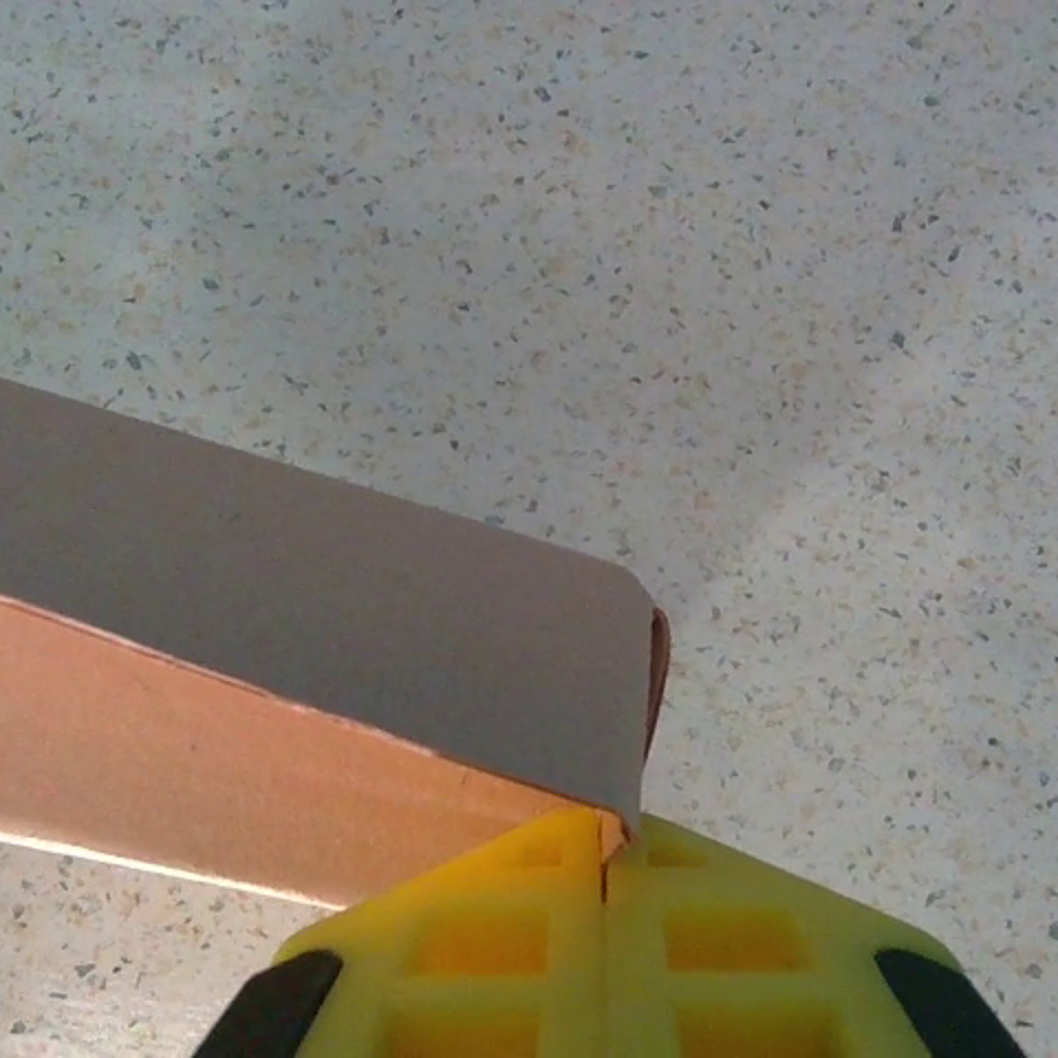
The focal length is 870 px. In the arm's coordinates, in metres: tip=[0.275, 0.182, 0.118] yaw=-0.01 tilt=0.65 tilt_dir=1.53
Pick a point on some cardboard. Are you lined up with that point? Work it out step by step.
Cardboard: at (331, 671)
Spot straight below the gripper: (590, 776)
Gap right in the image ≈ -0.027 m
Gap up in the image ≈ 0.020 m
Image right, in the arm's axes = (cos(yaw), sin(yaw)) = (cos(-0.01), sin(-0.01)) = (1.000, -0.010)
Image up, in the arm's axes = (-sin(yaw), cos(yaw)) = (0.010, 1.000)
Move = gap right * image right + gap up * image up = -0.027 * (1.000, -0.010) + 0.020 * (0.010, 1.000) = (-0.027, 0.020) m
Target = tip + move = (0.275, 0.182) + (-0.027, 0.020) = (0.248, 0.202) m
Length of the move = sqrt((-0.027)^2 + 0.020^2) = 0.034 m
Lined up (within 0.02 m)? 0.034 >= 0.02, so no
